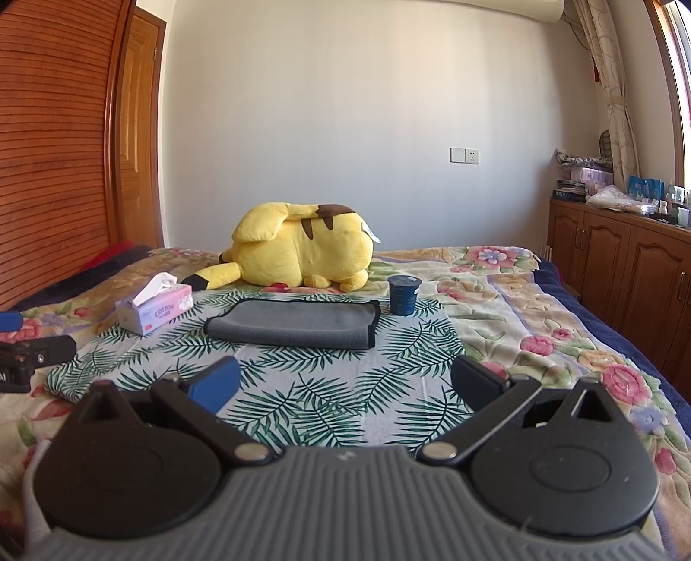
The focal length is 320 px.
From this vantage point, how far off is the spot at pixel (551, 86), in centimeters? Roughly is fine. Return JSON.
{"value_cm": 139}

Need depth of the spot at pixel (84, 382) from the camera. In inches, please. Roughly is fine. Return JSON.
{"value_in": 14}

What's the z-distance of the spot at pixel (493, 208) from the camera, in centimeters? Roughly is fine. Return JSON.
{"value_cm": 170}

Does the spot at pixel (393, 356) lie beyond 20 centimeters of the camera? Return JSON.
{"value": true}

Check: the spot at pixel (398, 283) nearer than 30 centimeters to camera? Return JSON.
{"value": false}

